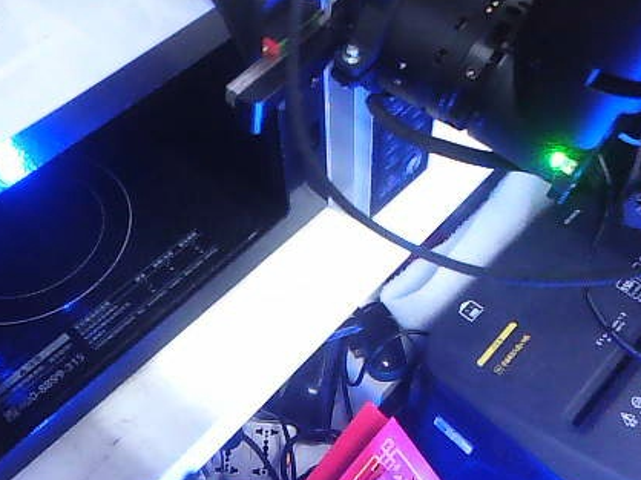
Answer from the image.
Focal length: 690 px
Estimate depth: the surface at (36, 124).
29.3 centimetres
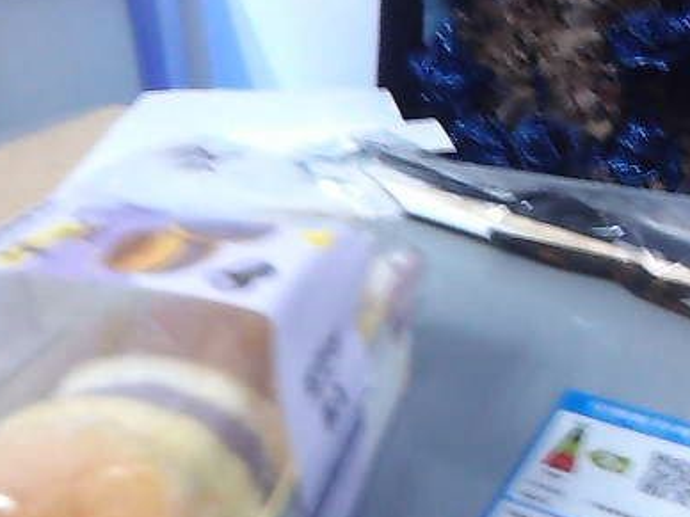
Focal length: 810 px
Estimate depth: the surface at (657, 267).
24.9 centimetres
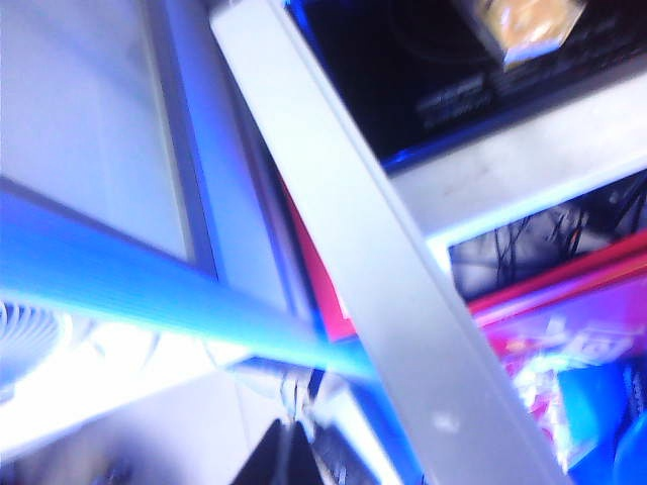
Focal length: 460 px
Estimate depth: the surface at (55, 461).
159.5 centimetres
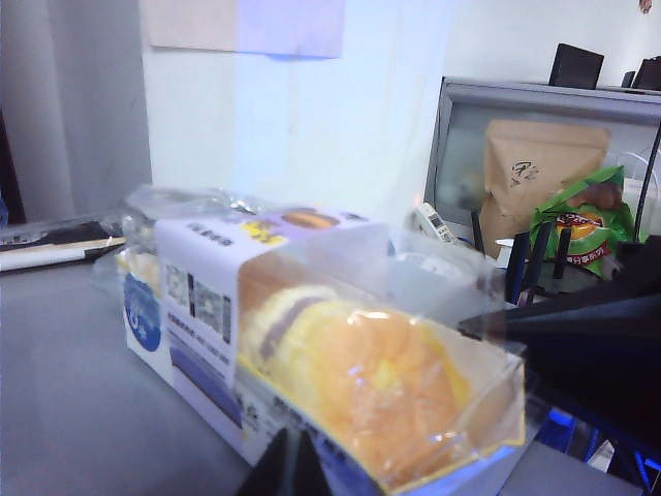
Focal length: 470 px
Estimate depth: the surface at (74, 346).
18.5 centimetres
